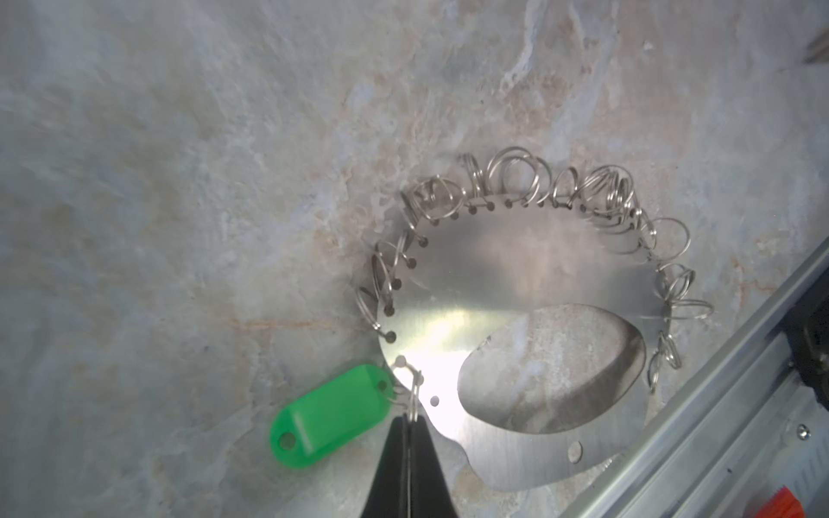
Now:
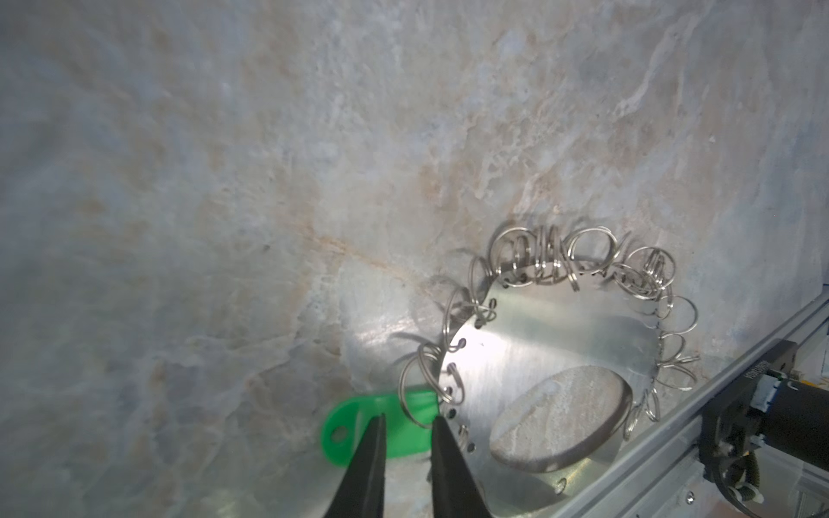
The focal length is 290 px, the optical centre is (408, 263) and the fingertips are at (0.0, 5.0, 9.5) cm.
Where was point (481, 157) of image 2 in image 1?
[368, 198]
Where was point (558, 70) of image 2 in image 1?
[419, 88]
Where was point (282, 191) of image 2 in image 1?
[203, 302]
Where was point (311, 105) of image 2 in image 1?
[204, 232]
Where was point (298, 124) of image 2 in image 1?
[199, 250]
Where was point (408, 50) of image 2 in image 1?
[267, 151]
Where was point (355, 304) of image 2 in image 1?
[295, 363]
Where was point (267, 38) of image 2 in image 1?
[156, 203]
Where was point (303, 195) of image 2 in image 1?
[221, 298]
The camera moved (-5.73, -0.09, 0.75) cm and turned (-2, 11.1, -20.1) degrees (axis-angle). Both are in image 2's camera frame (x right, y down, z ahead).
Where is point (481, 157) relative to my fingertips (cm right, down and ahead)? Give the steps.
In image 1: (368, 198)
Lens distortion: small
Without the rotation = (368, 198) rotated by (2, -11.1, 20.1) degrees = (337, 164)
Shift in x = 337 - 481 = -144 px
Pixels from centre = 337 - 408 = -71 px
Depth = (focal length * move right - pixels from centre * move ahead) / shift = (290 * (-5.73) - (-71) * 0.75) / (-144) = (-1661.7 - (-53.25)) / (-144) = -1608.45 / (-144) = 11.2 cm
Right of the camera ≈ 2.8 cm
Down from the camera ≈ -3.8 cm
Offset = (right, down, depth) - fingertips = (2.8, -3.8, 11.2) - (0.0, 5.0, 9.5) = (2.8, -8.8, 1.7) cm
Would closing now pinch that exact spot? no
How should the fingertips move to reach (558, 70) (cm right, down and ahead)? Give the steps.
In image 1: (419, 88)
Lens distortion: small
Without the rotation = (419, 88) rotated by (2, -11.1, 20.1) degrees = (426, 81)
Shift in x = 426 - 558 = -132 px
Pixels from centre = 426 - 408 = 18 px
Depth = (focal length * move right - pixels from centre * move ahead) / shift = (290 * (-5.73) - 18 * 0.75) / (-132) = (-1661.7 - 13.5) / (-132) = -1675.2 / (-132) = 12.7 cm
Right of the camera ≈ 6.6 cm
Down from the camera ≈ -7.9 cm
Offset = (right, down, depth) - fingertips = (6.6, -7.9, 12.7) - (0.0, 5.0, 9.5) = (6.6, -12.9, 3.2) cm
Would closing now pinch that exact spot? no
